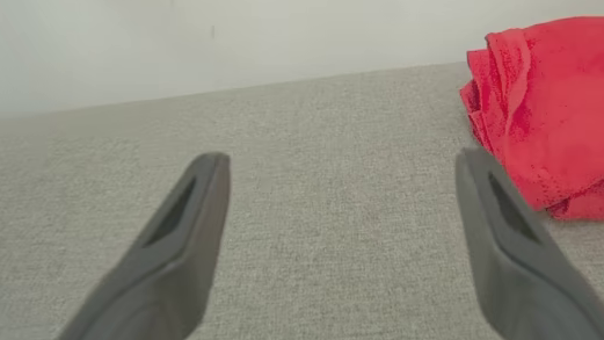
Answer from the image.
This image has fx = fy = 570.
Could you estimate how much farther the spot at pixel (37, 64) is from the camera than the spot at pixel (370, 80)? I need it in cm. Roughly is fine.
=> 20 cm
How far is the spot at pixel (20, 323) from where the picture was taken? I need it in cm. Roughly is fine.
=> 25 cm
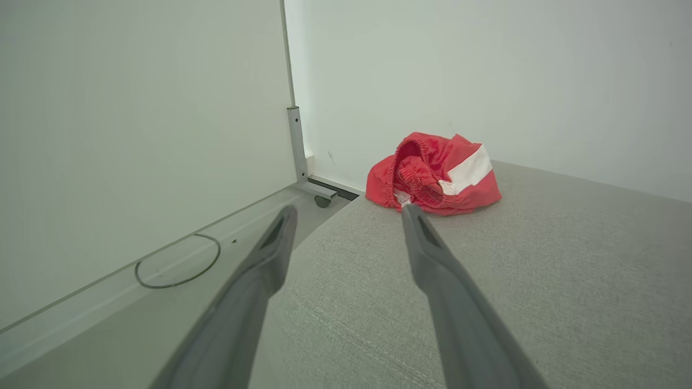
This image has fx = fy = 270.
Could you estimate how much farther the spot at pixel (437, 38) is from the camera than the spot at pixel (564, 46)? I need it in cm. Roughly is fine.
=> 14 cm
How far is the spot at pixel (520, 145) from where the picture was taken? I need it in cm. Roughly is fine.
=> 66 cm
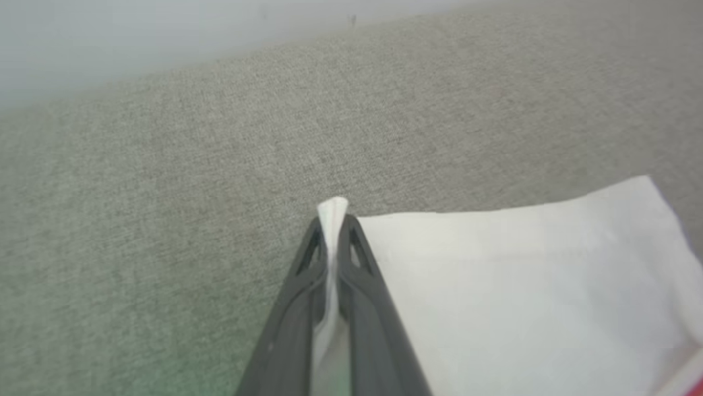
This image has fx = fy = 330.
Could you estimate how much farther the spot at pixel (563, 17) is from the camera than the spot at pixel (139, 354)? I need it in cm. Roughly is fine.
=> 15 cm
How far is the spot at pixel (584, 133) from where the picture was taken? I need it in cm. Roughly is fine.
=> 16 cm
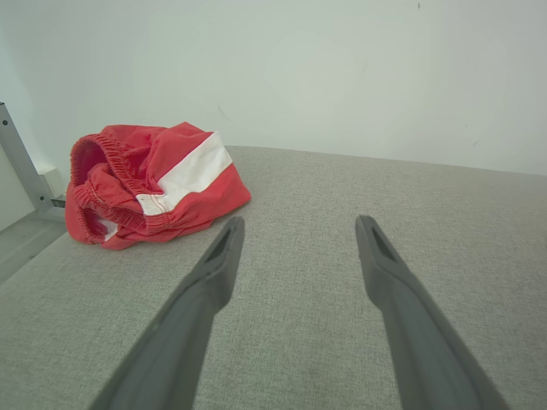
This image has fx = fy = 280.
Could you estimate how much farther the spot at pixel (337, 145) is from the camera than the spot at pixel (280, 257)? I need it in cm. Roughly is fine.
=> 40 cm
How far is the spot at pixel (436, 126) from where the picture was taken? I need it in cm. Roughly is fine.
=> 58 cm
